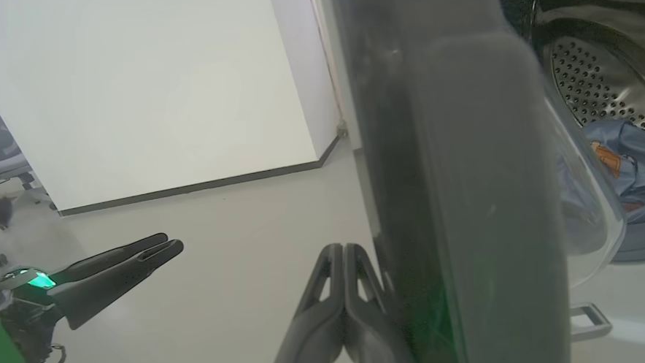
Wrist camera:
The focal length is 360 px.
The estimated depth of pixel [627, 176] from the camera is 35.1 cm.
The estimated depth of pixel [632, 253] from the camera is 30.3 cm.
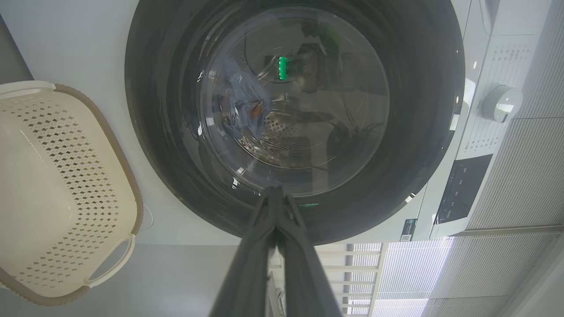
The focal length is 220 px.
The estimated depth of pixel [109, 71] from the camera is 33.2 cm.
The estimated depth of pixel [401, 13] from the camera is 26.2 cm.
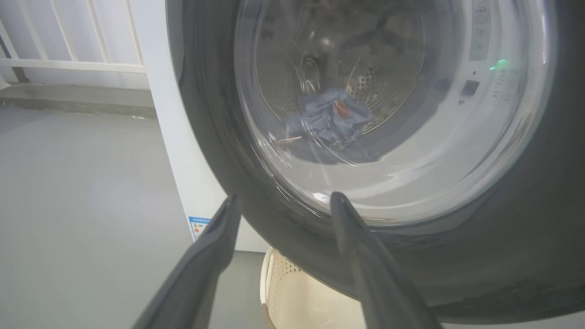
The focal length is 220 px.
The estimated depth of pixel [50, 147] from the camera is 89.8 cm.
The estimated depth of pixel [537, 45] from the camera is 28.9 cm.
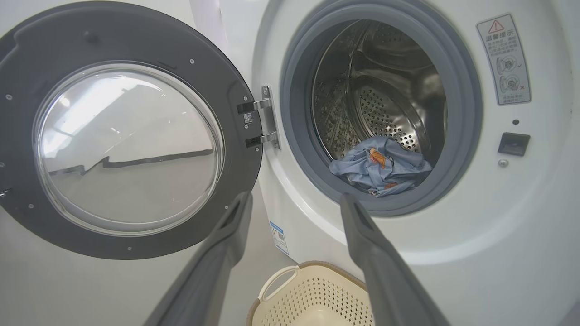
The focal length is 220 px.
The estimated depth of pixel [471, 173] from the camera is 25.7 cm.
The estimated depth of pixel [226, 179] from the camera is 48.2 cm.
